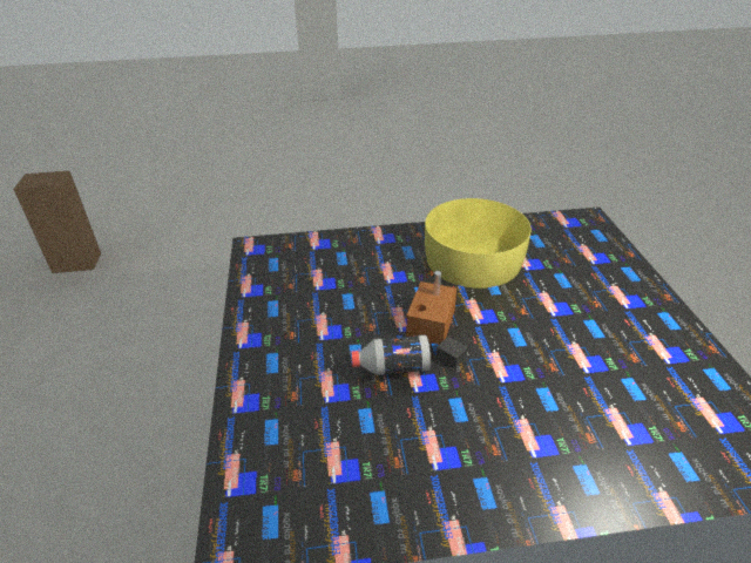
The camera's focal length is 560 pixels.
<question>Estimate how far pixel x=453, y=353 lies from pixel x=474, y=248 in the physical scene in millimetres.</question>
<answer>~416 mm.</answer>
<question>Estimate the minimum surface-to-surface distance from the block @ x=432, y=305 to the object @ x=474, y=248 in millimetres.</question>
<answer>~83 mm.</answer>
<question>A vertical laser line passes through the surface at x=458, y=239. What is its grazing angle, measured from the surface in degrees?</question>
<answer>~88°.</answer>
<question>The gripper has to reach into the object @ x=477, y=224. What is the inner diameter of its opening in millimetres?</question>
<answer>~245 mm.</answer>
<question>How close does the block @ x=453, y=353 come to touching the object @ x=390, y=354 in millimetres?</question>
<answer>~22 mm.</answer>
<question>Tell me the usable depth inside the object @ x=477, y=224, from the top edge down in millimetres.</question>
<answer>~99 mm.</answer>
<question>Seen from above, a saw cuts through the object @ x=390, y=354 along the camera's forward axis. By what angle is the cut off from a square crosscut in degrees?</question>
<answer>~6°.</answer>
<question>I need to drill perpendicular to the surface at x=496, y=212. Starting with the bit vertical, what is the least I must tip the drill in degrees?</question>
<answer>~89°.</answer>
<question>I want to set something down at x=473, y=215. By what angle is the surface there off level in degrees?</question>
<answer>~87°.</answer>
